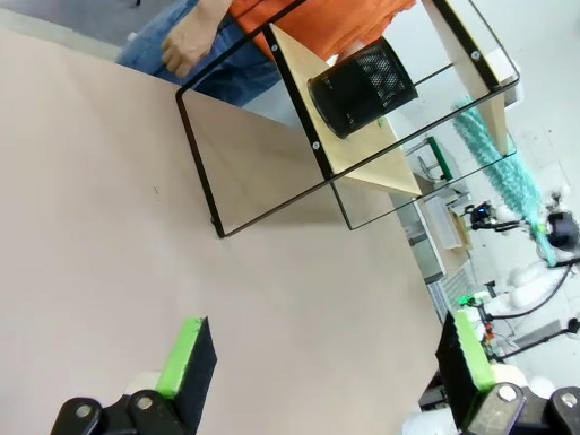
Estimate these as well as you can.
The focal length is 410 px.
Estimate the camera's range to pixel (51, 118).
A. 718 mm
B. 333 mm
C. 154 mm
B

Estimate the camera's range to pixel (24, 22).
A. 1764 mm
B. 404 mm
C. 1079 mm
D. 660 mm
C

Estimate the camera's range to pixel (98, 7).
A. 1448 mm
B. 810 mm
A

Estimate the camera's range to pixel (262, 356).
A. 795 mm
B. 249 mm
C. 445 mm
C

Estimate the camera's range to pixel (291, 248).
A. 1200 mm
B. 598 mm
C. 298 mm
B

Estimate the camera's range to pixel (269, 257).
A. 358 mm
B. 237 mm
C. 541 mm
C

